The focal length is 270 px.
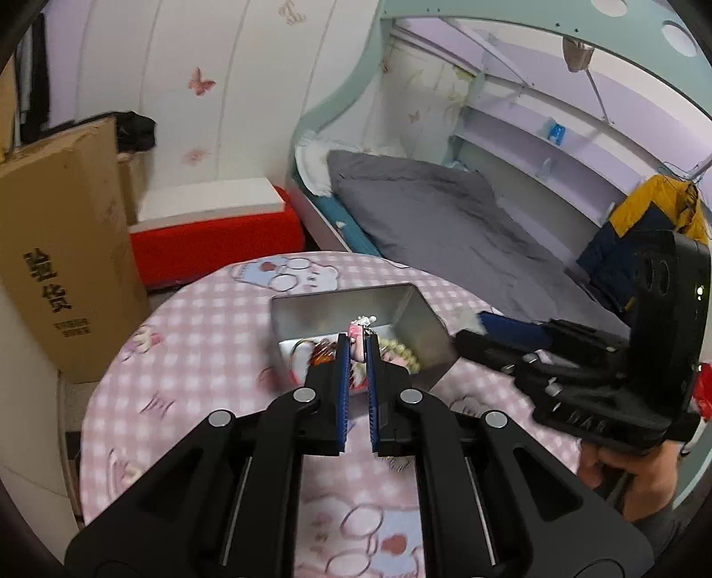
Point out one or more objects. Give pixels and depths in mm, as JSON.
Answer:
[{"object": "open metal tin", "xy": [338, 311], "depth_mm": 255}]

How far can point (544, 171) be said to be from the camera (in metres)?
1.21

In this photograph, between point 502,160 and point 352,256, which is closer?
point 352,256

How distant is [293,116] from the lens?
1.15 metres

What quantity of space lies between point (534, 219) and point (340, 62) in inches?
55.09

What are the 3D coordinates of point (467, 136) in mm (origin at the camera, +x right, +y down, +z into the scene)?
(760, -957, 1629)

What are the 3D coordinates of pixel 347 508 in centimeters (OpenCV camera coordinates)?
(-0.7, 17.5, 15.0)

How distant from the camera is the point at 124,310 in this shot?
1.934ft

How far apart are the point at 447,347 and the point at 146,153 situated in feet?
4.40

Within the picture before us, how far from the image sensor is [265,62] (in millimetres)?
891

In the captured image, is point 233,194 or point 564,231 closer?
point 233,194

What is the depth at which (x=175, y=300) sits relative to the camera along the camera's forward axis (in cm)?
25.1

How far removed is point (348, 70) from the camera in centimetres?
109.9

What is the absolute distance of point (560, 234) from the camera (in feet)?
4.13

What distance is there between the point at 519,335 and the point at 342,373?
0.439 ft

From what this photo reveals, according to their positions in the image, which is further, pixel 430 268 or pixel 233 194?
pixel 233 194

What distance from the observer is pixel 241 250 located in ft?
3.56

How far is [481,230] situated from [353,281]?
0.96 m
